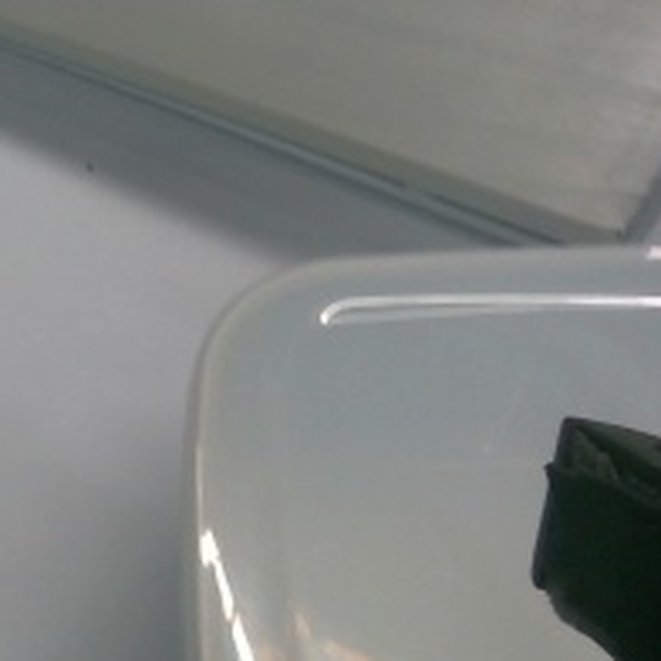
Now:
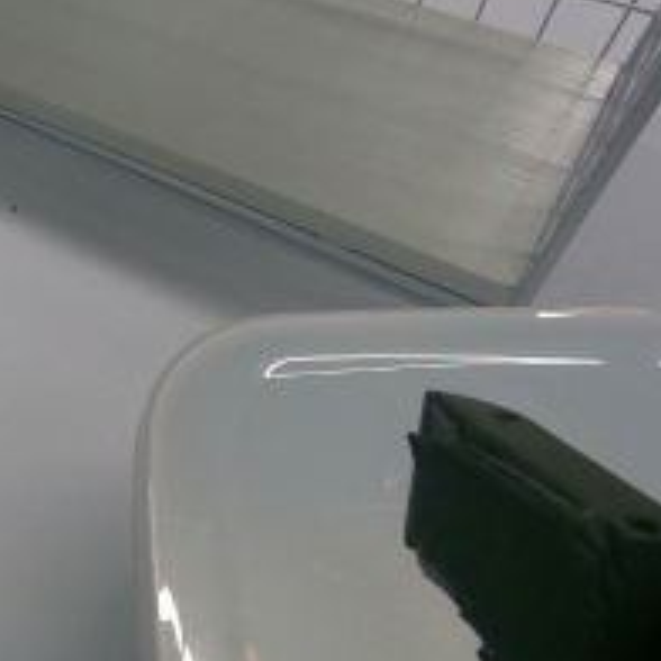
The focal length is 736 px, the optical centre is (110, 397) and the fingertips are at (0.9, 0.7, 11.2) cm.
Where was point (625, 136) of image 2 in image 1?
out of view
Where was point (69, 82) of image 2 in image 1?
[149, 38]
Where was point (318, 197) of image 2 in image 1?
[405, 144]
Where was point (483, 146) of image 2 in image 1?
[595, 81]
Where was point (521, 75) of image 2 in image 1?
[644, 0]
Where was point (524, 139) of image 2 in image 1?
[644, 72]
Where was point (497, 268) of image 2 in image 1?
[602, 212]
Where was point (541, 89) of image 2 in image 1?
out of view
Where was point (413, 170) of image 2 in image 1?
[511, 111]
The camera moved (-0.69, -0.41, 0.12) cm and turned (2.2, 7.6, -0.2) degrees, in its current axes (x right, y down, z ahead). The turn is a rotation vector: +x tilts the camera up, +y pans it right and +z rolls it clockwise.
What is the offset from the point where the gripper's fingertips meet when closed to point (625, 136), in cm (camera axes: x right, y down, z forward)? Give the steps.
Same point in image 1: out of view, so can't triangulate
Depth ≈ 17.0 cm
Right of the camera ≈ 12.1 cm
Down from the camera ≈ -6.1 cm
From the fingertips = (right, down, depth) - fingertips = (12.1, -6.1, 17.0) - (0.9, 0.7, 11.2) = (11.2, -6.8, 5.8) cm
Between the fingers? no
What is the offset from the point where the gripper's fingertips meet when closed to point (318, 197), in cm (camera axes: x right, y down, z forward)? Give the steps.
Same point in image 1: (405, 144)
Lens distortion: small
Corrected for the turn = (405, 144) rotated by (-2.2, -7.6, 0.2) degrees = (295, 186)
Parallax in x = 295 - 318 = -23 px
Pixels from centre = 295 - 110 = 185 px
Depth = (focal length * move right - pixels from centre * move ahead) / parallax = (736 * (-0.69) - 185 * 0.12) / (-23) = (-507.84 - 22.2) / (-23) = -530.04 / (-23) = 23.0 cm
Right of the camera = (x - centre x) * depth / focal length = (318 - 110) * 23.0 / 736 = 6.5 cm
Down from the camera = (y - centre y) * depth / focal length = (197 - 397) * 23.0 / 736 = -6.2 cm
From the fingertips = (right, down, depth) - fingertips = (6.5, -6.2, 23.0) - (0.9, 0.7, 11.2) = (5.6, -6.9, 11.8) cm
Between the fingers? no
